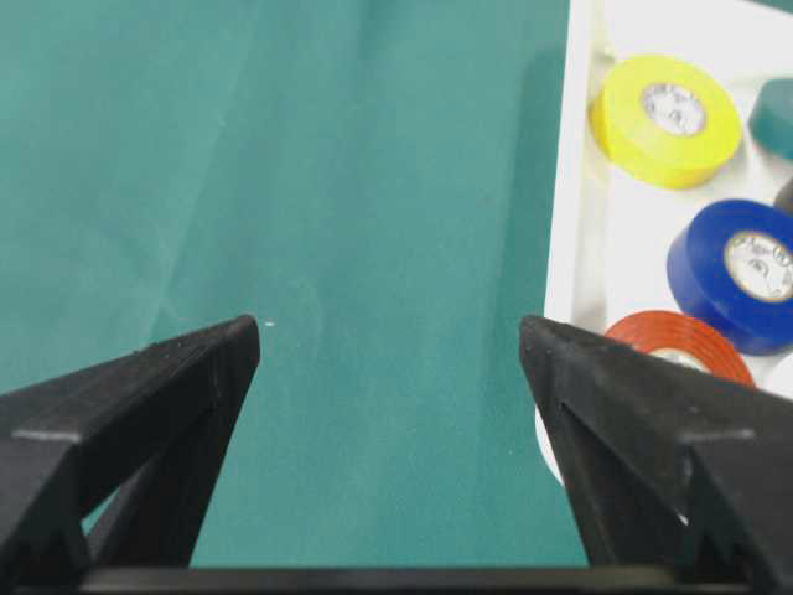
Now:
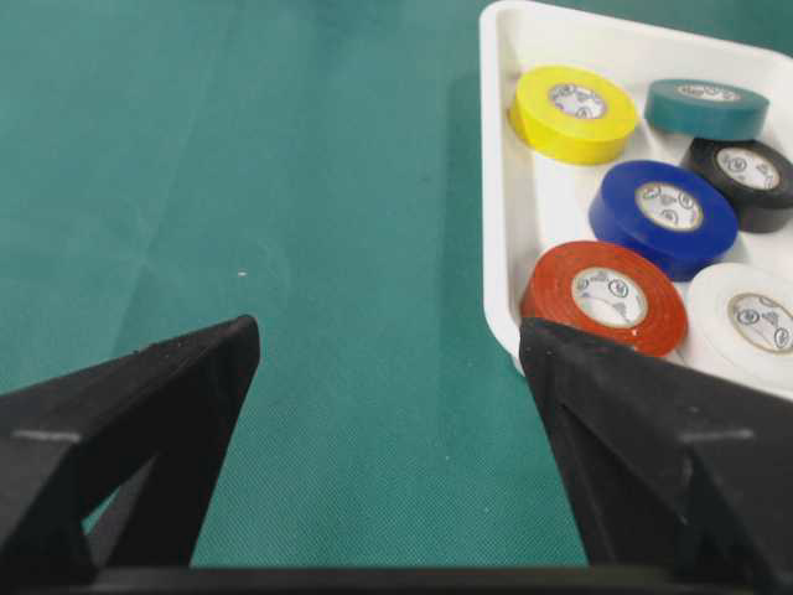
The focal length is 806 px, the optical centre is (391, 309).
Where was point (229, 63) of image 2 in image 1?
[275, 26]
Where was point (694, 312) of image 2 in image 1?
hidden
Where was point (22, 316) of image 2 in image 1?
[28, 368]
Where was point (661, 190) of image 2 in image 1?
[754, 239]
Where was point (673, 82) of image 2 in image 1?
[788, 87]
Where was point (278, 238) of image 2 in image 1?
[313, 274]
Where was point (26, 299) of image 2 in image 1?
[33, 345]
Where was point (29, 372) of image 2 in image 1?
hidden
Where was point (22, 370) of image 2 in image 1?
hidden
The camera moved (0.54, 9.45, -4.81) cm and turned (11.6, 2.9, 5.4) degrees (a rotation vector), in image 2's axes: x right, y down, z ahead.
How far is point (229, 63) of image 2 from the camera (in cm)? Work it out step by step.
Match in image 1: (275, 26)
Lens distortion: small
With the camera's turn undone = (275, 26) rotated by (-11.6, -2.9, -5.4) degrees = (222, 211)
Disparity in y = 211 - 63 = 148 px
Pixels from centre = 211 - 309 = -98 px
Depth = (focal length * move down - pixels from centre * move ahead) / disparity = (806 * 9.45 - (-98) * (-4.81)) / 148 = (7616.7 - 471.38) / 148 = 7145.32 / 148 = 48.3 cm
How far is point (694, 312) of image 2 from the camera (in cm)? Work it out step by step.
Match in image 1: hidden, so can't triangulate
Depth: about 37.5 cm
